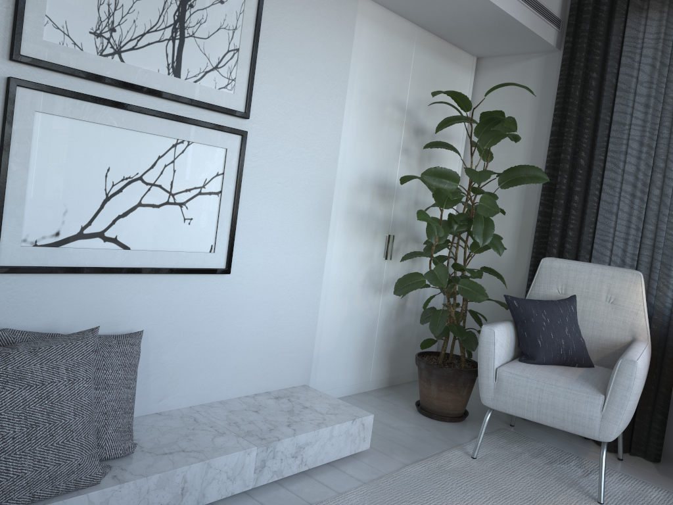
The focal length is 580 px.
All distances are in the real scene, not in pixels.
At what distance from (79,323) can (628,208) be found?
7.60ft

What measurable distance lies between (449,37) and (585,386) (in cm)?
187

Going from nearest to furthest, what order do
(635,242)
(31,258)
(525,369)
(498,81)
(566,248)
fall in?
(31,258) < (525,369) < (635,242) < (566,248) < (498,81)

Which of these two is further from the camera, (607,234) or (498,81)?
(498,81)

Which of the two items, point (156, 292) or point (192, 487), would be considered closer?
point (192, 487)

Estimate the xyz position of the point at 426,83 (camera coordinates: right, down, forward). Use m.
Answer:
(0.47, -0.77, 3.05)

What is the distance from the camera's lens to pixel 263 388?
7.67 feet

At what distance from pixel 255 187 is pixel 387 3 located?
3.78 ft

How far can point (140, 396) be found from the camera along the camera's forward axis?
76.4 inches

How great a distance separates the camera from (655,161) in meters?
2.56

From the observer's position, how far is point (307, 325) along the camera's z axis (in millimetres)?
2476

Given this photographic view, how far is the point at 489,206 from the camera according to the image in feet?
8.05

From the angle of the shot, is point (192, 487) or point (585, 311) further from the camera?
point (585, 311)

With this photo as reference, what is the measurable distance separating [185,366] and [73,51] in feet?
3.57

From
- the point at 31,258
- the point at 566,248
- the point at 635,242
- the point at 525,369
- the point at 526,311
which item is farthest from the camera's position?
the point at 566,248

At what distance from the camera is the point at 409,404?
9.54ft

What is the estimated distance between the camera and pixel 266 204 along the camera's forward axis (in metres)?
2.23

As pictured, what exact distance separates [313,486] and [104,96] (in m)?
1.41

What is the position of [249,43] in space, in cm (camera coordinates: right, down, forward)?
(-31, -66, 207)

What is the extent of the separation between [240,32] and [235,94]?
0.70 feet

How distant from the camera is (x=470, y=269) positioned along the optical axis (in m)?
2.67

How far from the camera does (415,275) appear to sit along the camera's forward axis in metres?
2.67

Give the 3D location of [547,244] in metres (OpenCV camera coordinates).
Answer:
(1.04, 0.07, 2.87)
